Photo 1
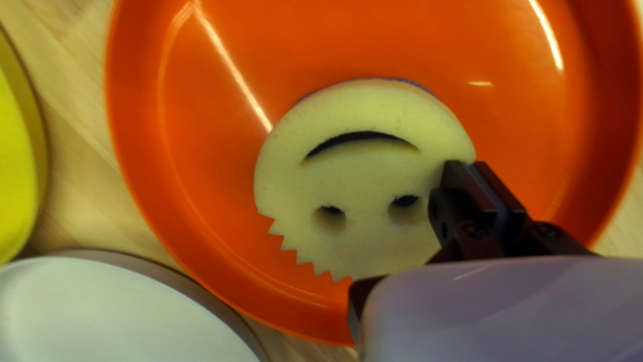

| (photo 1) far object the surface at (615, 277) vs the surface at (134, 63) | surface at (134, 63) |
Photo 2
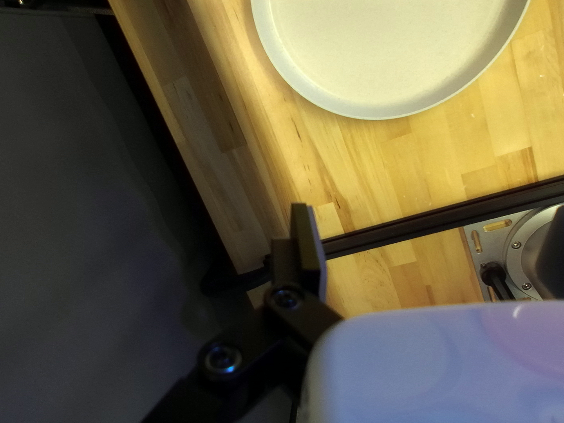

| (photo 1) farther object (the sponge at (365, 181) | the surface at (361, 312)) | sponge at (365, 181) |
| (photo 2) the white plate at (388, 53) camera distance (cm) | 43.0 |
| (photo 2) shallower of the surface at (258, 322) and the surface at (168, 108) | surface at (258, 322) |
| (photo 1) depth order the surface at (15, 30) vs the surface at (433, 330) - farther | surface at (15, 30) |
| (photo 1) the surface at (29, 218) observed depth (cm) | 21.6 |
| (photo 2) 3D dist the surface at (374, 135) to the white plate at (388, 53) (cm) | 8.3 |
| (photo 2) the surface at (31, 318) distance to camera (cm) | 35.0 |
